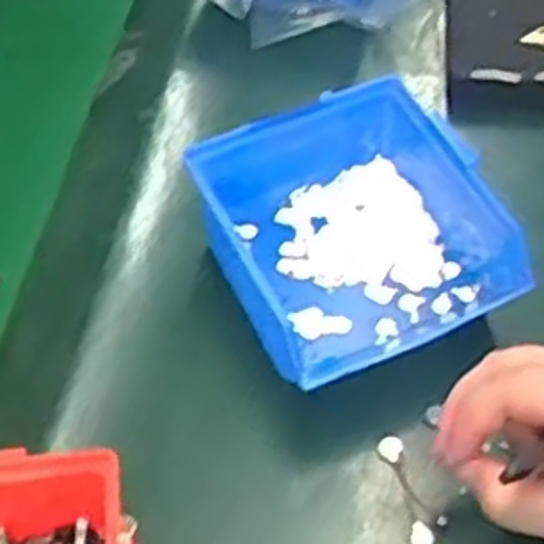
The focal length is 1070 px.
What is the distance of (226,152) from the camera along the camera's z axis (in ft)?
1.748

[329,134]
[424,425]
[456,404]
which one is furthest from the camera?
[329,134]

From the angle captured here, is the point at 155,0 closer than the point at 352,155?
No

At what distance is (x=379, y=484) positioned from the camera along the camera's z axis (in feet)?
1.561

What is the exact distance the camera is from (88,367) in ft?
1.699

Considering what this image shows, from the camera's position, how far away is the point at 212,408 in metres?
0.515

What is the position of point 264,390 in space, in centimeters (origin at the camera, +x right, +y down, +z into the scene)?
(-0.4, 5.8, 52.9)

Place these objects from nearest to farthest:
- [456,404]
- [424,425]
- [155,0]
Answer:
[456,404] → [424,425] → [155,0]

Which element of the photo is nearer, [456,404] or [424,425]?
[456,404]

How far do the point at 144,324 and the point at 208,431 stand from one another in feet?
0.214

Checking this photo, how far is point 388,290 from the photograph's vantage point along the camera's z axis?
0.529 m

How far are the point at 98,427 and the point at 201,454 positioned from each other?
0.160 ft

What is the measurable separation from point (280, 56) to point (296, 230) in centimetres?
14.9

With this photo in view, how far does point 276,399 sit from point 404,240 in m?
0.104

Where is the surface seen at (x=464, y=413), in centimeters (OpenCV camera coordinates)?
(7.4, 5.4, 41.2)

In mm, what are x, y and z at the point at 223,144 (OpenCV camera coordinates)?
(-24, -63, 529)

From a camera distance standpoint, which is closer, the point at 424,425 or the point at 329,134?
the point at 424,425

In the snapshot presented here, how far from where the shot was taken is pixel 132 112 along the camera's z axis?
0.619 metres

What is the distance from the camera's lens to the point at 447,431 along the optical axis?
0.422 metres

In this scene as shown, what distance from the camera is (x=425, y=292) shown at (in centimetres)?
52.7

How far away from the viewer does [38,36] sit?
2.144 ft

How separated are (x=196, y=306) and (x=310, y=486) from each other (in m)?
0.115
